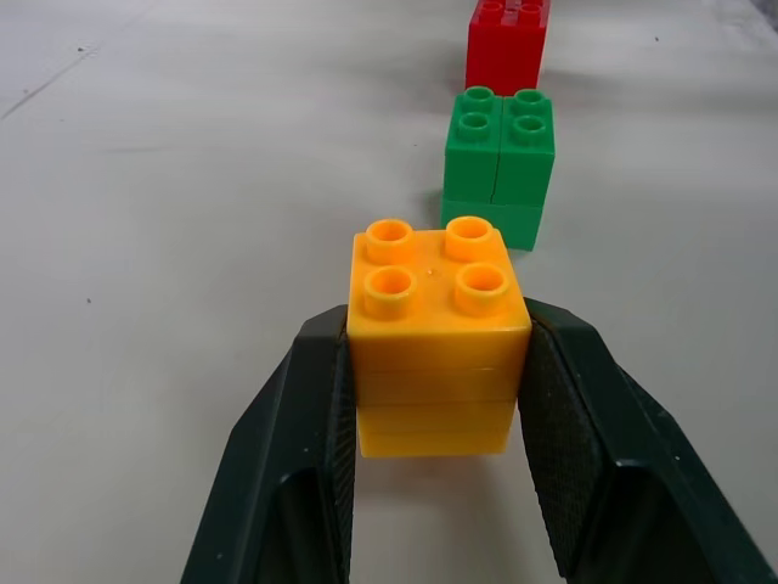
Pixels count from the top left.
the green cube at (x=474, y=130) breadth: 0.016 m.
